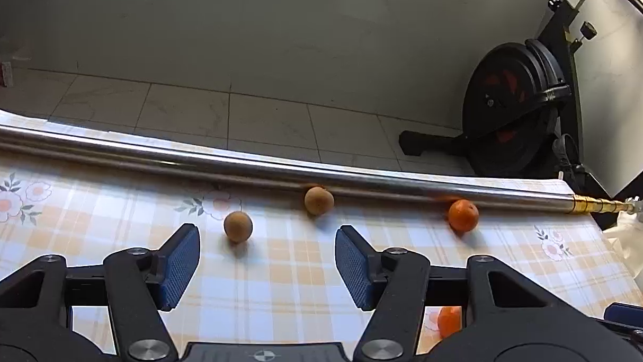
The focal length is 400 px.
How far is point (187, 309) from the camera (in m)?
0.277
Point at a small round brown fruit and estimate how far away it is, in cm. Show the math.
Position in the image: (235, 224)
Endpoints: (238, 211), (238, 243)
Size in pixels = 243 - 211 = 32 px
True size ≈ 2.8 cm
Distance from the camera = focal length · true size / size in pixels = 400 · 2.8 / 32 = 35.0 cm
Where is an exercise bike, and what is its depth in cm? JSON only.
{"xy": [521, 114], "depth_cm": 104.5}
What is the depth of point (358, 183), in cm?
40.6
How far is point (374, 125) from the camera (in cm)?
149.1
